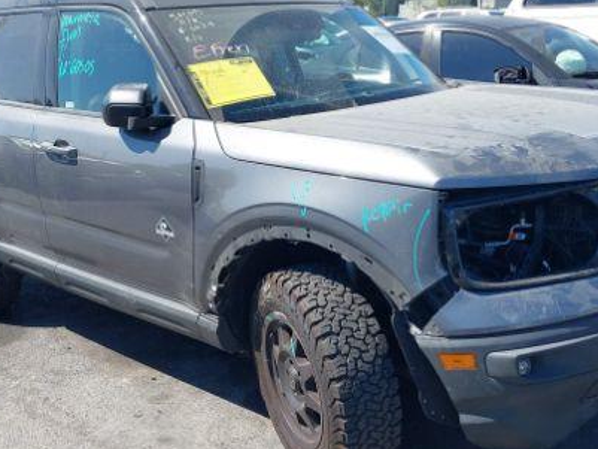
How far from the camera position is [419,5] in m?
40.7

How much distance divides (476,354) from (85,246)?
7.17ft

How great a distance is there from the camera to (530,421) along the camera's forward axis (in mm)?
2537

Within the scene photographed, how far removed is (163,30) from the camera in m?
3.51

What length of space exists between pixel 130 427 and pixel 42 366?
965 millimetres

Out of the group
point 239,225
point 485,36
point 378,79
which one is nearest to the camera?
point 239,225

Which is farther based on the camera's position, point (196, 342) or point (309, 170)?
point (196, 342)

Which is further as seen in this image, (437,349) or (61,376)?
(61,376)

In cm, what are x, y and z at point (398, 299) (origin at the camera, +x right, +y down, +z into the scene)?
(33, 24, 257)

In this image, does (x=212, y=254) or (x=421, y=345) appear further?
(x=212, y=254)

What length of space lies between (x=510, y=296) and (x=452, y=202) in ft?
1.14

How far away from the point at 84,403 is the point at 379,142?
6.98 ft

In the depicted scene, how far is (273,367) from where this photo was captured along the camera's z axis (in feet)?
10.5

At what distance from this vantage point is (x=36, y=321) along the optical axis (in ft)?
16.5

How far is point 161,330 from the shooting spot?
15.6ft

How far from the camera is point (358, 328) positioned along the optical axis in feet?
9.06

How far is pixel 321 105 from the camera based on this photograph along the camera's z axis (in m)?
3.47

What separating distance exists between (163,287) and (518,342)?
5.59 feet

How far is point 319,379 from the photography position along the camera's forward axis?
2808 mm

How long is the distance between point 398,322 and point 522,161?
662 millimetres

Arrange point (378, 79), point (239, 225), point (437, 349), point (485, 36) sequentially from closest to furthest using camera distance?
point (437, 349), point (239, 225), point (378, 79), point (485, 36)

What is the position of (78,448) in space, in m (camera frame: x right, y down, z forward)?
(-0.99, 1.00, 3.47)

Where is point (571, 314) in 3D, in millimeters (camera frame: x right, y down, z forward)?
(847, 278, 2446)
